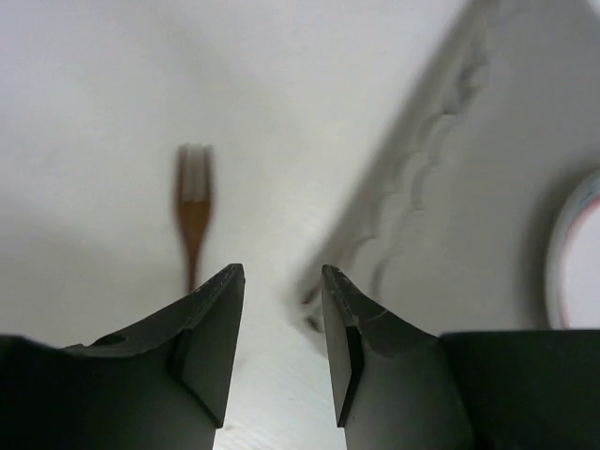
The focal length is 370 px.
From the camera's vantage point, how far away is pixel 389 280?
23.7 cm

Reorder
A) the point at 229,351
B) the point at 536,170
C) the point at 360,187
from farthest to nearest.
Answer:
the point at 536,170 → the point at 360,187 → the point at 229,351

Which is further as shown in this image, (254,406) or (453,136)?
(453,136)

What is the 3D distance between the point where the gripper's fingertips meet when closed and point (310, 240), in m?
0.094

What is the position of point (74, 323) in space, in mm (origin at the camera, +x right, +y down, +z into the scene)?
(-129, 53, 206)

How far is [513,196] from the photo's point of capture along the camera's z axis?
0.274 metres

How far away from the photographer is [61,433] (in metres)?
0.040

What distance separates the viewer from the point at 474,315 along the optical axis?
262 millimetres

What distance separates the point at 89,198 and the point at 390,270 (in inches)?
7.42

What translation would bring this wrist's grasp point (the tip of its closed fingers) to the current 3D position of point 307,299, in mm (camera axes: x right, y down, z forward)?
(9, 29, 90)

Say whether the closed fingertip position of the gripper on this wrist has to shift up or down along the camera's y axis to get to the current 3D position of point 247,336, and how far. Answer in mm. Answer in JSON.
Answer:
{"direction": "down", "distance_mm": 50}

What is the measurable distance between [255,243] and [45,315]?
0.408 feet

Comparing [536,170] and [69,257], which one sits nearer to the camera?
[69,257]

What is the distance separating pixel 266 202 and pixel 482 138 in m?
0.164

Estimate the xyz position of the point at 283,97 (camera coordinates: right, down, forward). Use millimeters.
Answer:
(-13, -88, 245)

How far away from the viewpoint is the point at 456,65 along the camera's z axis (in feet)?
0.854

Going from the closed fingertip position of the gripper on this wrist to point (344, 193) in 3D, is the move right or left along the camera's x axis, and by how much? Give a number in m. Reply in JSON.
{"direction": "right", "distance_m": 0.034}

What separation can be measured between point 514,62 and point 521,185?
9.3cm

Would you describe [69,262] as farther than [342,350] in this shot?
Yes

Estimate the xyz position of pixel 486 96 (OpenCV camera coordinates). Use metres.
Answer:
(0.134, -0.098, 0.266)

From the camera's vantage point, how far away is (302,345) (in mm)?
238

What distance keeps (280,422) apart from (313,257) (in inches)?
4.20

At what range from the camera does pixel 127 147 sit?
0.720 ft

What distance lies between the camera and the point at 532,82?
10.99 inches

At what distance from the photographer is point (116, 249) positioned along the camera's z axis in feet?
0.703

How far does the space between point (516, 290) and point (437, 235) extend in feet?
0.265

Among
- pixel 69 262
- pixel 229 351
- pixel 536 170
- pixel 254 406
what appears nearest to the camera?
pixel 229 351
